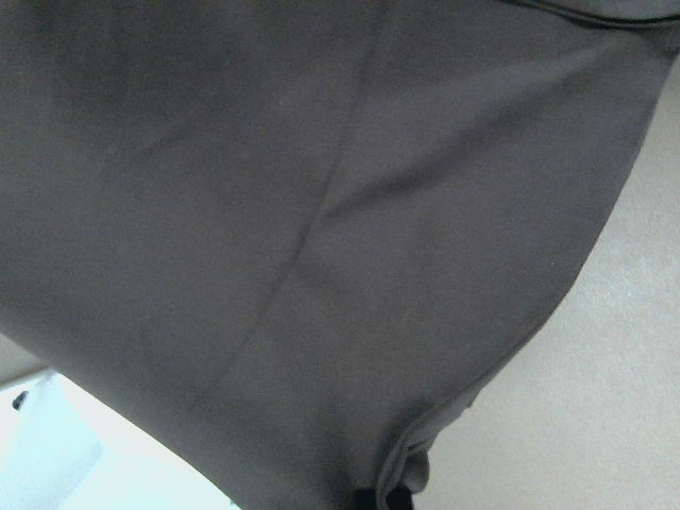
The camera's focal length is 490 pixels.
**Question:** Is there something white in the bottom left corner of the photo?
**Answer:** Yes, there is.

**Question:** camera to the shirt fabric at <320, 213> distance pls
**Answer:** The z-distance from the camera to the shirt fabric at <320, 213> is 22.5 cm.

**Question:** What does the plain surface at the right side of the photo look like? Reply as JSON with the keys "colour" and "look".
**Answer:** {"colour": "light grey", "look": "plain and flat"}

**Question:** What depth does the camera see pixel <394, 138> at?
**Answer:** The camera sees pixel <394, 138> at a depth of 22.1 cm.

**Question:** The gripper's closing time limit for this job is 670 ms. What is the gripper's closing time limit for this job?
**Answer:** 670 ms

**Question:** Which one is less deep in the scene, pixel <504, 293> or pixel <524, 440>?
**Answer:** In this photo, of pixel <504, 293> and pixel <524, 440>, the one closer to the camera is pixel <504, 293>.

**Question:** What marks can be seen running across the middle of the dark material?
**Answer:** Soft creases or folds

